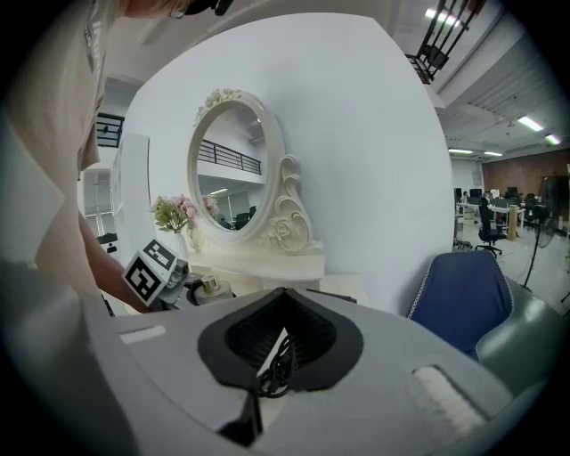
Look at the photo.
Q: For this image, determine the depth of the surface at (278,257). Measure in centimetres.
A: 45.6 cm
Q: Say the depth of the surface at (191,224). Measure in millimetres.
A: 581 mm
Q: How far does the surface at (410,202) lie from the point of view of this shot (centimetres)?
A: 34.1 cm
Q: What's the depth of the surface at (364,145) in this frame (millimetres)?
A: 354 mm
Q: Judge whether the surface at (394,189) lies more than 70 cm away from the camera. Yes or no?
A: no
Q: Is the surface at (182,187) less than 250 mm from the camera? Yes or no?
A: no
